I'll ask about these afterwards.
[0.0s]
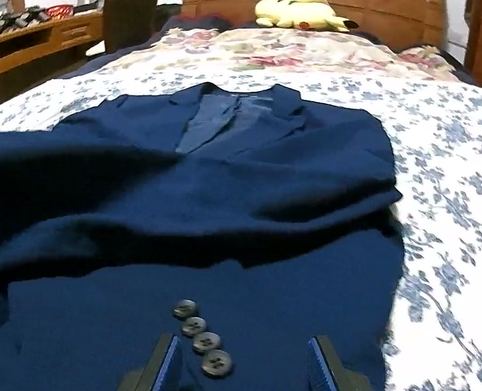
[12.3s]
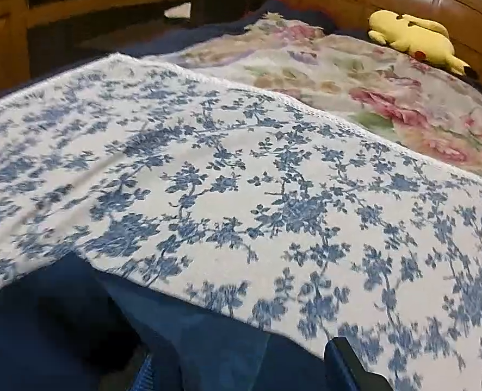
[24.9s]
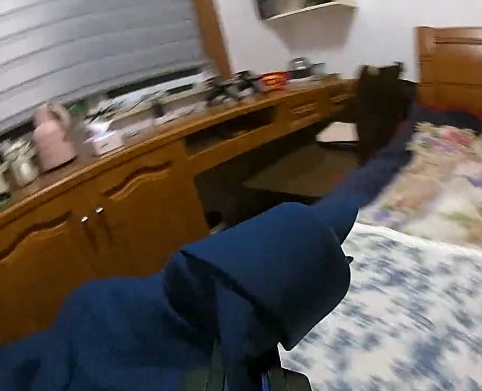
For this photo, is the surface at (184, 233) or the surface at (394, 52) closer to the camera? The surface at (184, 233).
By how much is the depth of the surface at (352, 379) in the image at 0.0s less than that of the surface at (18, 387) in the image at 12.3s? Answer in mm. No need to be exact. 87 mm.
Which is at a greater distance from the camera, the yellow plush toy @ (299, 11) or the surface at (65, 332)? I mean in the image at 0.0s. The yellow plush toy @ (299, 11).
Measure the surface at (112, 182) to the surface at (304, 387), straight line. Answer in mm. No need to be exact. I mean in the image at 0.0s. Roughly 162 mm.
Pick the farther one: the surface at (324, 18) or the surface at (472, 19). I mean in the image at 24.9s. The surface at (324, 18).
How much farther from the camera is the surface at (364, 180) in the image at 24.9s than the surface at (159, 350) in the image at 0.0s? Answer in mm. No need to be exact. 874 mm.
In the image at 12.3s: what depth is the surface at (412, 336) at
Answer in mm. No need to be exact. Roughly 298 mm.
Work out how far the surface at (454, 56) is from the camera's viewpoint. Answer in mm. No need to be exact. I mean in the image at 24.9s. Roughly 1433 mm.
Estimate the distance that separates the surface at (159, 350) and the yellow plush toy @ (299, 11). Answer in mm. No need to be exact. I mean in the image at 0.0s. Roughly 1664 mm.
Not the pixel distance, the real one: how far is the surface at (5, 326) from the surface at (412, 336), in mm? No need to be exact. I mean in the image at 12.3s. Roughly 370 mm.
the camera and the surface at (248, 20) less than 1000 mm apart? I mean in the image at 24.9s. No.
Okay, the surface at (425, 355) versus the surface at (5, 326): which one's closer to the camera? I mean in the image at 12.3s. The surface at (5, 326).
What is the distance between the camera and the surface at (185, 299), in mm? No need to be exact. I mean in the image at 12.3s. Roughly 286 mm.
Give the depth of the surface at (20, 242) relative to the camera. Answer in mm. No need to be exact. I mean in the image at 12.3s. Roughly 297 mm.
